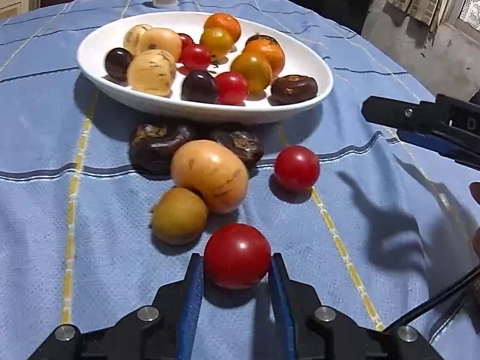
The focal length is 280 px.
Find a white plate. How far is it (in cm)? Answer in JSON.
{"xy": [302, 47], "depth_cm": 29.9}
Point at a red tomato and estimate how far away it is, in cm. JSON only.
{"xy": [237, 256], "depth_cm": 11.6}
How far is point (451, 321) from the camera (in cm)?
12.6
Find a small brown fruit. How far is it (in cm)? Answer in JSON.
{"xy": [180, 215], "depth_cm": 13.0}
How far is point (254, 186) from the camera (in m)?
0.180
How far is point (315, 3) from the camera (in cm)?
125.9
